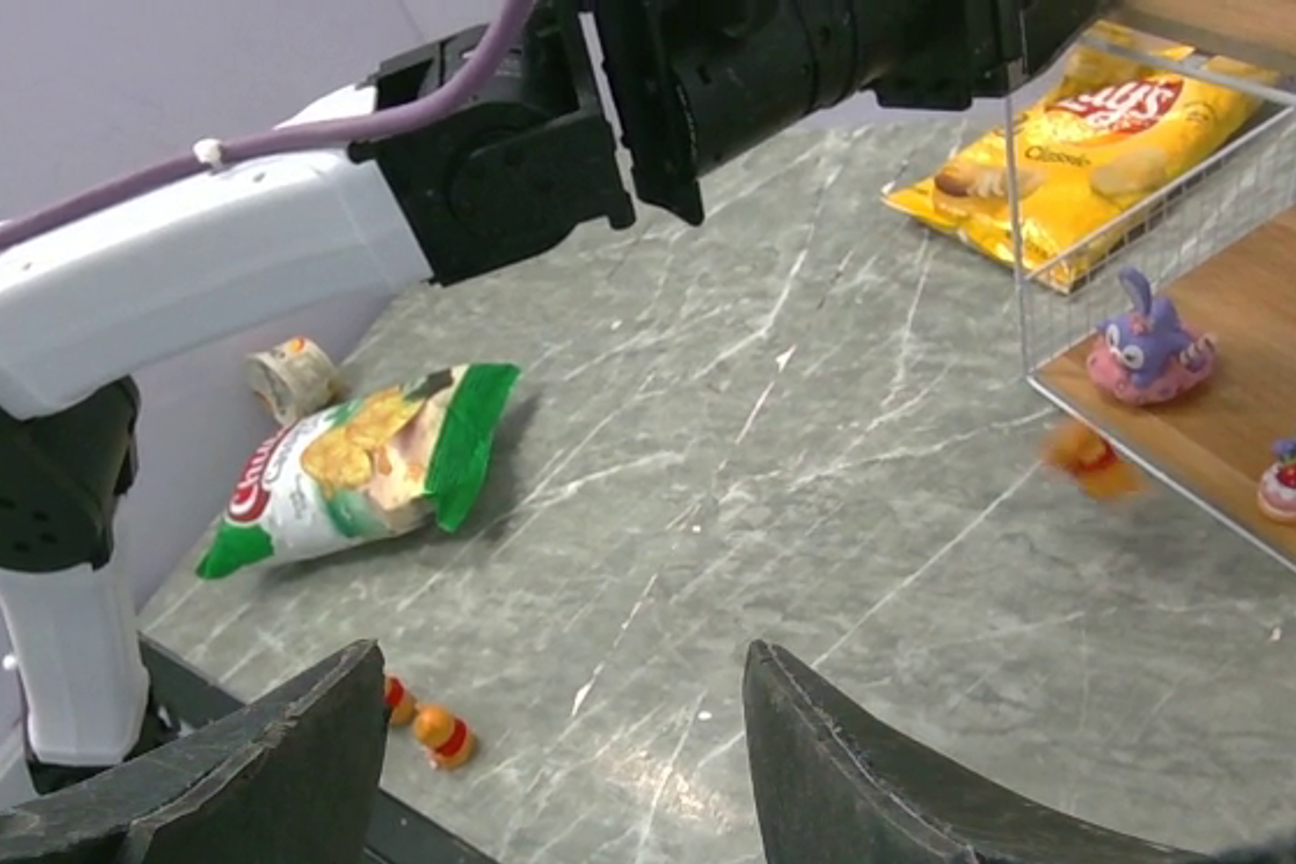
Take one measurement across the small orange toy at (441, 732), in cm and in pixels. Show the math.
Real span ~ 4.7 cm
Opposite edges: (423, 707), (464, 763)
Apparent span = sqrt((464 - 423)**2 + (763 - 707)**2) = 69 px
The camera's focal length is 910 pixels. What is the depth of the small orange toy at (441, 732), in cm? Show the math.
Depth = focal length * real span / apparent span = 910 * 4.7 / 69 = 62.0 cm
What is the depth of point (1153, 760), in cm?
42.9
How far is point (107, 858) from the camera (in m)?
0.066
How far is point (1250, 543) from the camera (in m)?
0.467
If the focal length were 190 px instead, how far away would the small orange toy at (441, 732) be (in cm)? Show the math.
Depth = focal length * real span / apparent span = 190 * 4.7 / 69 = 12.9 cm
